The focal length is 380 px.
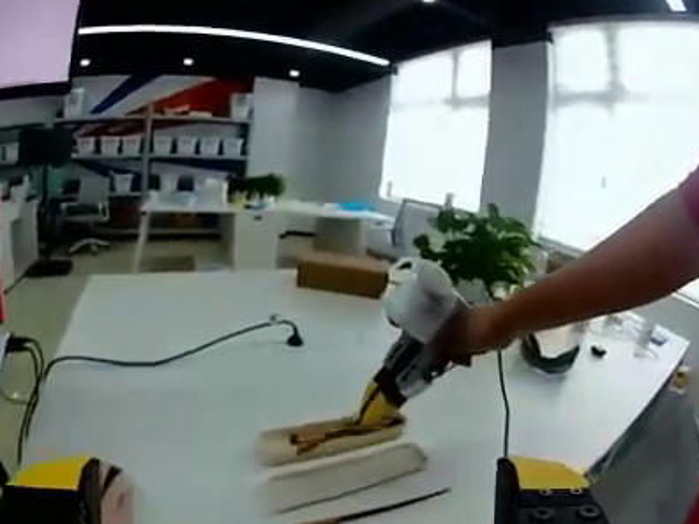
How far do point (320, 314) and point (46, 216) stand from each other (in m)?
3.996

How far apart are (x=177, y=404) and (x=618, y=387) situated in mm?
1050

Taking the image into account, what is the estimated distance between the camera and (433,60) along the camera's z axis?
3.972 m

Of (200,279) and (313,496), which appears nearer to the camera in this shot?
(313,496)

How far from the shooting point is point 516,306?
0.383 meters

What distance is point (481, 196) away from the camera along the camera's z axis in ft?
10.874

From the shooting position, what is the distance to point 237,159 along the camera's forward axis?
18.420 feet

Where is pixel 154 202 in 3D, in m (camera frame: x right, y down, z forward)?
(-1.847, -0.607, 3.202)

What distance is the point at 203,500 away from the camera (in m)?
0.363

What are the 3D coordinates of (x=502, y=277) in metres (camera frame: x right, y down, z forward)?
(0.487, 0.043, 1.119)

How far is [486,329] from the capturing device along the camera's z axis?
1.279 feet

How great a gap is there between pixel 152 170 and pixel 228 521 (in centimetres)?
577.2

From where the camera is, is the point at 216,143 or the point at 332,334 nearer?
the point at 332,334

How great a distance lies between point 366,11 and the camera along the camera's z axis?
3534 millimetres

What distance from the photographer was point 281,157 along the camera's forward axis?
6.073 m

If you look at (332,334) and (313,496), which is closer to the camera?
(313,496)

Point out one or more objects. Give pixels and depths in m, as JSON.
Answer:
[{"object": "cutlery case", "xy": [355, 477], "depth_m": 0.450}, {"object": "loose chopstick", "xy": [369, 512], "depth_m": 0.389}]

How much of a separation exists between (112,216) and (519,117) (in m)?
5.332
